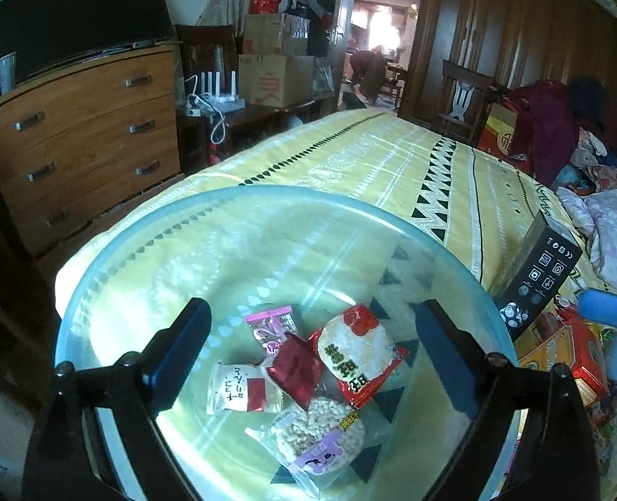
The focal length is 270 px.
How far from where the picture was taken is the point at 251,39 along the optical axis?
1.219 meters

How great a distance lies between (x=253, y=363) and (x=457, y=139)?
2.023 metres

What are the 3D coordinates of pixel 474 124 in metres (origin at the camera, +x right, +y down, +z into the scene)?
(1.192, -0.877, 1.490)

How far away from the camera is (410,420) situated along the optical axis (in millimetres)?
223

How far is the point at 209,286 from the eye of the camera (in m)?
0.317

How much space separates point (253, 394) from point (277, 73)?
1547mm

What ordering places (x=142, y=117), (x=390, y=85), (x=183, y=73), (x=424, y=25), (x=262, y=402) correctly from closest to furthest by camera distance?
1. (x=262, y=402)
2. (x=142, y=117)
3. (x=183, y=73)
4. (x=424, y=25)
5. (x=390, y=85)

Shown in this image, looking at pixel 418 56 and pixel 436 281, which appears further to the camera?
pixel 418 56

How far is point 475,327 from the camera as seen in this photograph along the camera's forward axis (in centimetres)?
20.6

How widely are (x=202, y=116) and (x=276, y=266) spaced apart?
103.0cm

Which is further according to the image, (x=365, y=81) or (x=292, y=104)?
(x=365, y=81)

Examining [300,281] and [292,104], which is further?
[292,104]

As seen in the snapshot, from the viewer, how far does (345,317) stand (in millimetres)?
277

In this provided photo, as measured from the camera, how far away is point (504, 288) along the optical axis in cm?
32.6

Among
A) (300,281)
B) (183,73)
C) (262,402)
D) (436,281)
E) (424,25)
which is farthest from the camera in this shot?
(424,25)

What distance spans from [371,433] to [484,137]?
6.029 feet

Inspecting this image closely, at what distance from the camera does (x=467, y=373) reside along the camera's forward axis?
0.065 metres

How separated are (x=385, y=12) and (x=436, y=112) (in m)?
2.744

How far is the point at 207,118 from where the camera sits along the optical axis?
1068mm

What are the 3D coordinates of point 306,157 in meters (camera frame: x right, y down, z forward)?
(-0.004, -0.230, 0.637)

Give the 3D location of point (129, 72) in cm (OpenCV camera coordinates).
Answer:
(-62.7, -60.4, 61.8)

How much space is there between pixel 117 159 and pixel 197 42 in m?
0.853

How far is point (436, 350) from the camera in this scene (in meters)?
0.088
